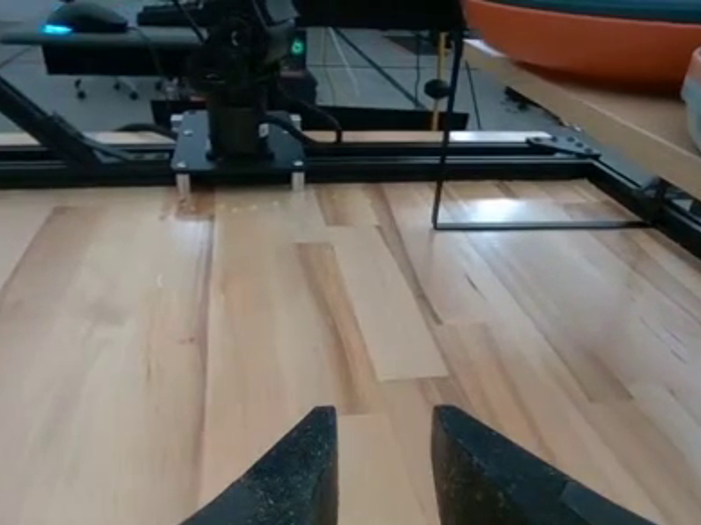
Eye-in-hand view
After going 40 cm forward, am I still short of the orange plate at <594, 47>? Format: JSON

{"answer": false}

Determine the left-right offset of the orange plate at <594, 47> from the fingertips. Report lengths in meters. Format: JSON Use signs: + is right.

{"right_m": 0.106}

